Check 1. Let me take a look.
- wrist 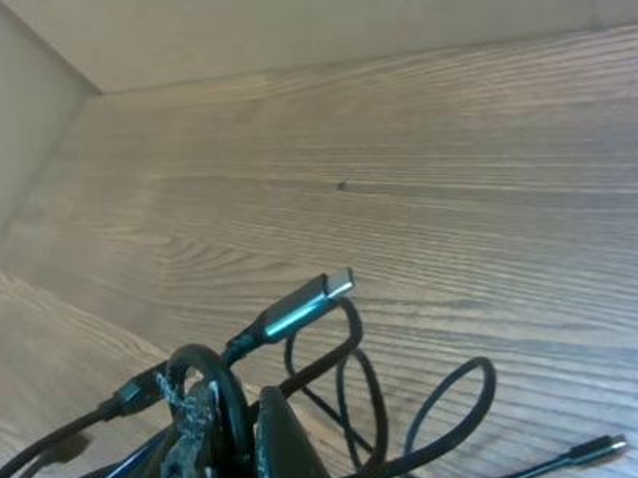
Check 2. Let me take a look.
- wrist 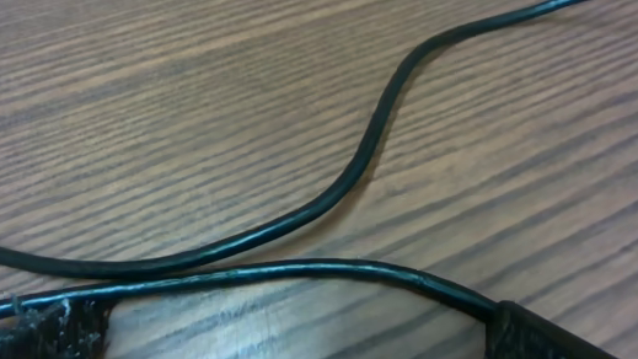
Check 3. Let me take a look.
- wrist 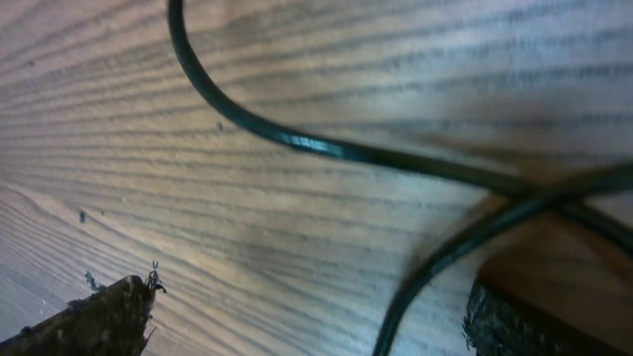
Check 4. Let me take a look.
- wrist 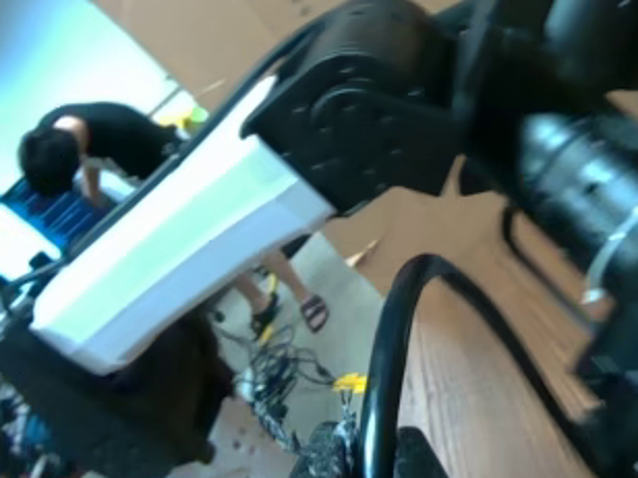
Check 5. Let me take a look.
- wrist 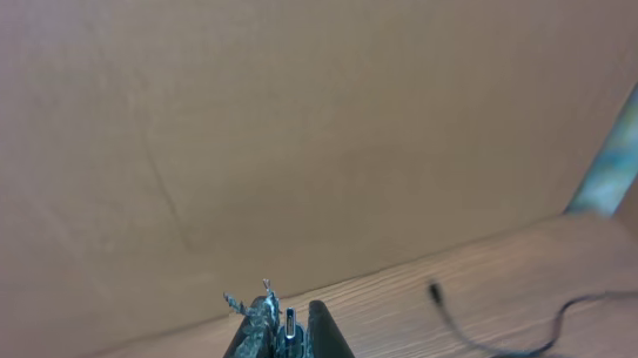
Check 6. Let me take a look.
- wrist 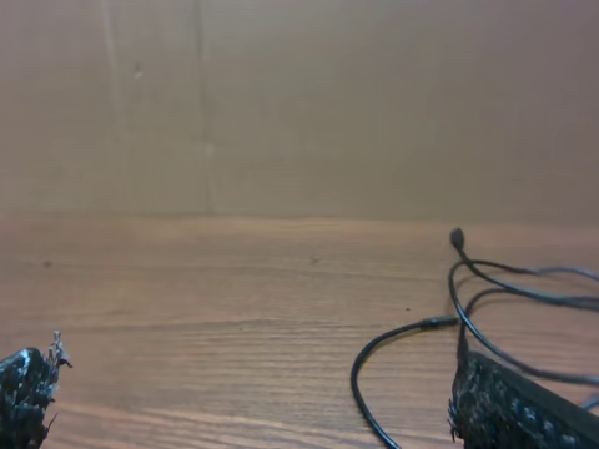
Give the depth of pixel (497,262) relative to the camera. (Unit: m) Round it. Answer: 0.51m
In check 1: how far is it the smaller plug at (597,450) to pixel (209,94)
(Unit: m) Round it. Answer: 0.62m
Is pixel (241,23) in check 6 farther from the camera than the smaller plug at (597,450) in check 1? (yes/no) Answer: yes
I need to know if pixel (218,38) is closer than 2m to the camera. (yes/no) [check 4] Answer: yes
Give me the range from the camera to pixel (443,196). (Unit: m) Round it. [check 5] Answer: 0.62m
